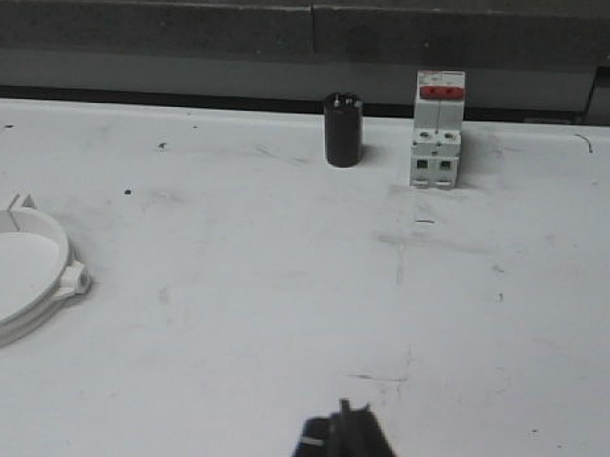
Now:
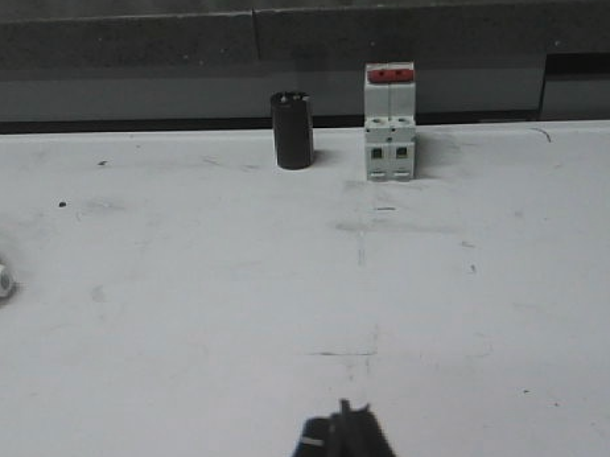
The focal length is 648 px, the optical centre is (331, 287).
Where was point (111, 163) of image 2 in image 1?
[170, 145]
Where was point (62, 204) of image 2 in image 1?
[128, 191]
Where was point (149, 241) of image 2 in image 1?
[208, 240]
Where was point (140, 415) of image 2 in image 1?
[204, 424]
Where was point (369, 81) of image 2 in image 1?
[420, 95]
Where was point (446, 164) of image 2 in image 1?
[488, 172]
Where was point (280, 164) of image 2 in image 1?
[329, 161]
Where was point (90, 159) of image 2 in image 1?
[150, 139]
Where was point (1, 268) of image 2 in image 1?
[81, 268]
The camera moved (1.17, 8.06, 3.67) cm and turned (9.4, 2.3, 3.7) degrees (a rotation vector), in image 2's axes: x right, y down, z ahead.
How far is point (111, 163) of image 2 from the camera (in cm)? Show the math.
In image 1: (170, 145)
Lens distortion: small
Without the rotation = (170, 145) rotated by (-9.4, -2.3, -3.7) degrees = (140, 264)
Shift in y = 264 - 163 = 101 px
Pixels from centre = 264 - 287 = -23 px
Depth = (focal length × move down - pixels from centre × move ahead) / shift = (648 × 8.06 - (-23) × 3.67) / 101 = (5222.88 - (-84.41)) / 101 = 5307.29 / 101 = 52.5 cm
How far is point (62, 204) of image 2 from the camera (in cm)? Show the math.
In image 1: (128, 191)
Lens distortion: small
Without the rotation = (128, 191) rotated by (-9.4, -2.3, -3.7) degrees = (99, 312)
Shift in y = 312 - 204 = 108 px
Pixels from centre = 312 - 287 = 25 px
Depth = (focal length × move down - pixels from centre × move ahead) / shift = (648 × 8.06 - 25 × 3.67) / 108 = (5222.88 - 91.75) / 108 = 5131.13 / 108 = 47.5 cm
